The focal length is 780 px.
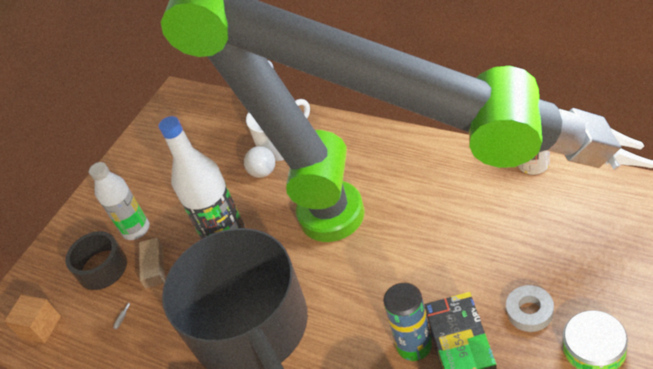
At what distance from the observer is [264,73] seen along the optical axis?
1.095 metres

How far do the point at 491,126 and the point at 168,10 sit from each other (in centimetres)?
42.7

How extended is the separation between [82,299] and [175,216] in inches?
8.56

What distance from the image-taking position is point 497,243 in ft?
4.083

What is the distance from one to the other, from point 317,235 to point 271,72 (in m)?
0.319

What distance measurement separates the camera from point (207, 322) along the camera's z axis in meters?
1.255

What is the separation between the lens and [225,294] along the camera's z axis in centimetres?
128.5

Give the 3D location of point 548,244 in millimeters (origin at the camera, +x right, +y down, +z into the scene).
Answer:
(346, 94, 1223)

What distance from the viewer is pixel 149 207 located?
145.7 cm

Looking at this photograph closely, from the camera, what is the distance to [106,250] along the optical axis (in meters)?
1.407

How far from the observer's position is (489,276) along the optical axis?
1.208 meters

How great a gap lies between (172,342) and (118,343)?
3.74 inches

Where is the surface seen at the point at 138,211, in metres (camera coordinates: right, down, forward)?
(-0.333, 0.047, 1.386)

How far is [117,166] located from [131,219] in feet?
0.687

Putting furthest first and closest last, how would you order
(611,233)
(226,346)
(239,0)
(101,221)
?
(101,221)
(611,233)
(226,346)
(239,0)

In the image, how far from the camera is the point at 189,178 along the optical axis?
1.183m

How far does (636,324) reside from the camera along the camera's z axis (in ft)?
3.633

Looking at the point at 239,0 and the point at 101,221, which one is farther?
the point at 101,221

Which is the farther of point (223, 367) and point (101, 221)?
point (101, 221)

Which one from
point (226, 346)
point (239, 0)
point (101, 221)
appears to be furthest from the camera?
point (101, 221)

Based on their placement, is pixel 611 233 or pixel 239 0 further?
pixel 611 233

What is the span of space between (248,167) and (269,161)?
0.130 feet

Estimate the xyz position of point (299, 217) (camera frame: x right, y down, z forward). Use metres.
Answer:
(-0.045, 0.056, 1.318)
